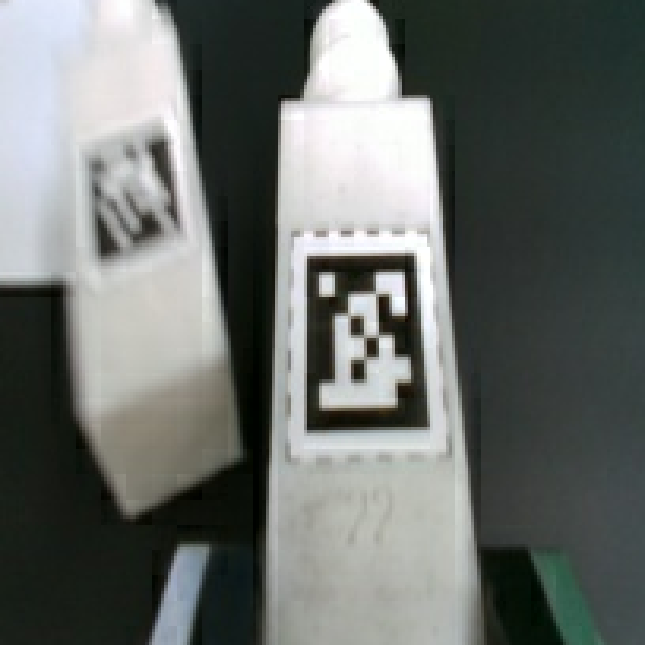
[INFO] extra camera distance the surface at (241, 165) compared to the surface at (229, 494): 3 centimeters.
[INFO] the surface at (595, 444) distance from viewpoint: 13 centimeters.
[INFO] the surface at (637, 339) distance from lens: 14 centimeters.
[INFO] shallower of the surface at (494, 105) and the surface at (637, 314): The surface at (637, 314).
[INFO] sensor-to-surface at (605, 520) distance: 13 centimeters.
